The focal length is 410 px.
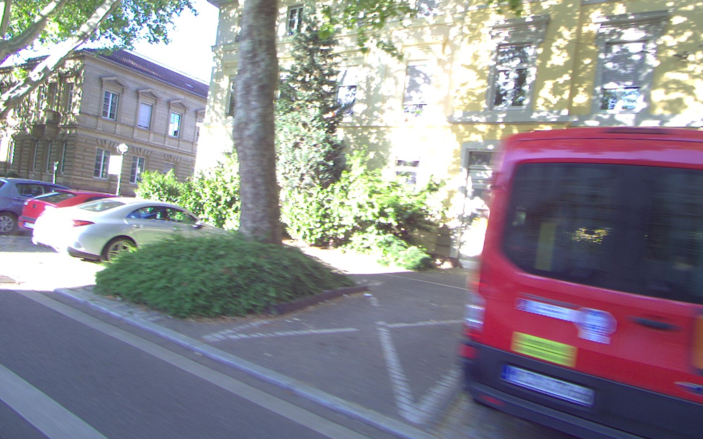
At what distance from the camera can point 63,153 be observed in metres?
29.9

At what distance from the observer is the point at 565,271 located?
9.81ft

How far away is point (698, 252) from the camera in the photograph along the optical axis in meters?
2.77

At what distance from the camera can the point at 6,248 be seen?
29.3 ft

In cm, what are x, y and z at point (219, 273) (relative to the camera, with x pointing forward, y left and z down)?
(616, 198, 78)

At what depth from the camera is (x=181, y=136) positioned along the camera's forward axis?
35348 millimetres

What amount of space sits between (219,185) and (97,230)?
891 centimetres

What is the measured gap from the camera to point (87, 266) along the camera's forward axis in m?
8.35

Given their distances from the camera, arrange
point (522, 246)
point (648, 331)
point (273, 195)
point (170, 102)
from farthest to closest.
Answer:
point (170, 102) > point (273, 195) > point (522, 246) > point (648, 331)

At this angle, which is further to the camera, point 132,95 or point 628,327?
point 132,95

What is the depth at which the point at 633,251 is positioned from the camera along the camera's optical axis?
2.82 m

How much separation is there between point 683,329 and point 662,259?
43 centimetres

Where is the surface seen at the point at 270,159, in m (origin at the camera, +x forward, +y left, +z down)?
(7.44, 1.48, -1.05)

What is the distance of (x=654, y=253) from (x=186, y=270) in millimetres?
5531

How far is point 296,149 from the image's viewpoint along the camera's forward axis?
17.1 metres

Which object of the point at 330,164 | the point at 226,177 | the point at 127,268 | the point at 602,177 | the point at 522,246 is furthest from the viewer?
the point at 226,177

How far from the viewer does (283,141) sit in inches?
593

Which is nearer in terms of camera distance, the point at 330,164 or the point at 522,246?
the point at 522,246

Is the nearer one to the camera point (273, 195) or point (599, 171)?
point (599, 171)

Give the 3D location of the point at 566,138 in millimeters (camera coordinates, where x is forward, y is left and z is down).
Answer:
(3148, -1600, -585)

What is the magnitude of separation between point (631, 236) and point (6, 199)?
13.5m

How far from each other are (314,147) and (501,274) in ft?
39.6

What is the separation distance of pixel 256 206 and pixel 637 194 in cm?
578
